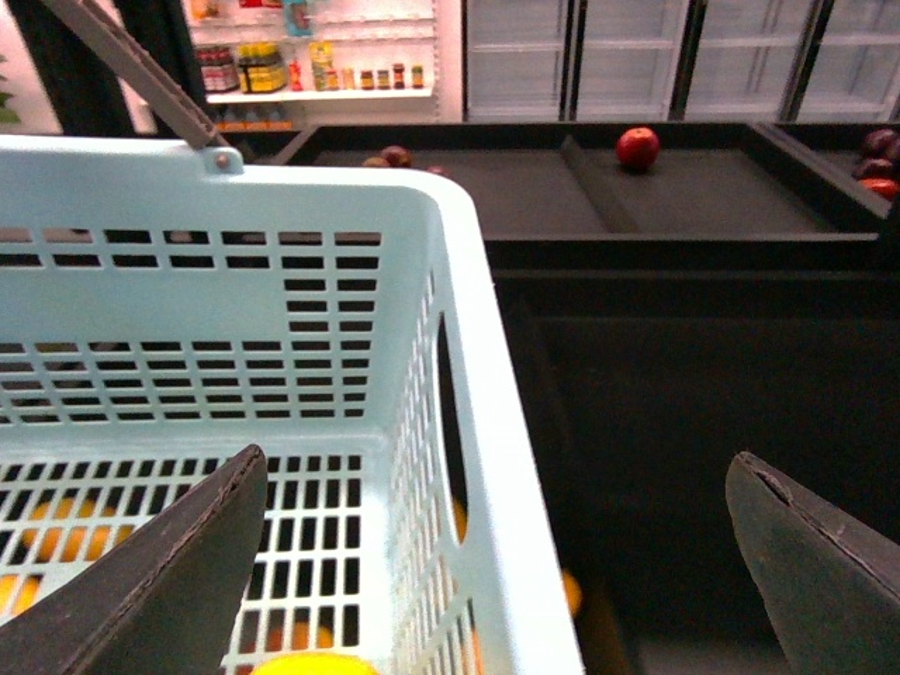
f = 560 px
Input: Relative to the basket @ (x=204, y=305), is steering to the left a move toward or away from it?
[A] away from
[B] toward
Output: B
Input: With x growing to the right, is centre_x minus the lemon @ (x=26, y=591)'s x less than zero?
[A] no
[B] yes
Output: A
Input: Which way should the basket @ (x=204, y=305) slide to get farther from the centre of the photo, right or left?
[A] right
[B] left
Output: B
